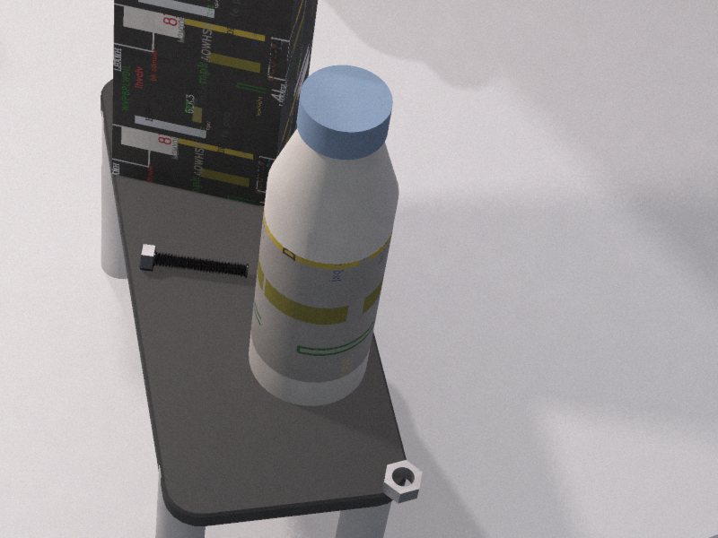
Prompt: i need the depth for the bolt at (x=180, y=262)
Tell me briefly.
Response: That's 72.6 cm.

Prompt: i need the depth for the bottle at (x=325, y=240)
Tell me briefly.
Response: That's 62.4 cm.

Prompt: i need the depth for the nut at (x=403, y=472)
Tell me briefly.
Response: That's 68.0 cm.

Prompt: i need the depth for point (x=398, y=404)
Tell me briefly.
Response: That's 82.6 cm.

